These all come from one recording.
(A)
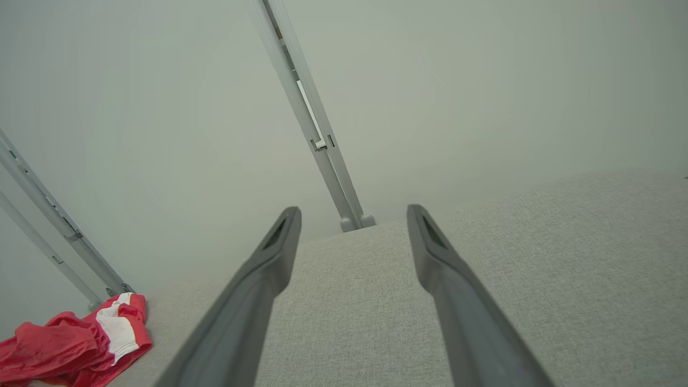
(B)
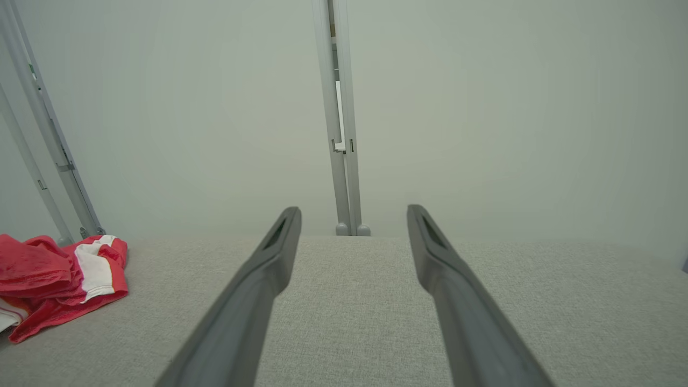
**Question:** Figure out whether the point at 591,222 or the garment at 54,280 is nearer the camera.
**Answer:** The garment at 54,280

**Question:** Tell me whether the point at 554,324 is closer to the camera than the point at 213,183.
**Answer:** Yes

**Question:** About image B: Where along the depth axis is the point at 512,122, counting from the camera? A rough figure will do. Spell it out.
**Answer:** Six hundred thirty-five millimetres

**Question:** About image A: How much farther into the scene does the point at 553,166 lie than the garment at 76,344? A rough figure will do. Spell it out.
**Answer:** Three hundred twenty-three millimetres

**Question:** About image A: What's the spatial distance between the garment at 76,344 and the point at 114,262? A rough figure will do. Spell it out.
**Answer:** Eight hundred seventy-nine millimetres

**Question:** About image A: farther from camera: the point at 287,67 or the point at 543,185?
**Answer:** The point at 287,67

